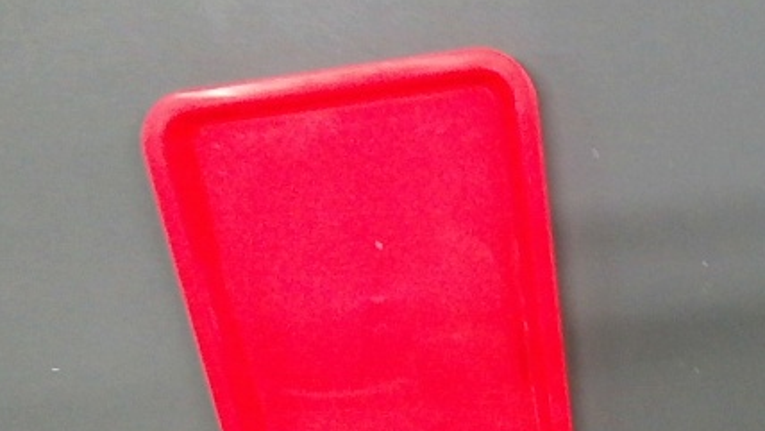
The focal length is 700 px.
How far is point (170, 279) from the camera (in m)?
0.52
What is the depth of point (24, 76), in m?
0.47
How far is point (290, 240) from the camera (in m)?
0.51
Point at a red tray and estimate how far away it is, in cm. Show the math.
Location: (358, 224)
Edges: (189, 309), (553, 263)
Apparent size = √((553 − 189)² + (309 − 263)²) = 367 px
True size ≈ 26.7 cm
Distance from the camera = focal length × true size ÷ apparent size = 700 × 26.7 ÷ 367 = 50.9 cm
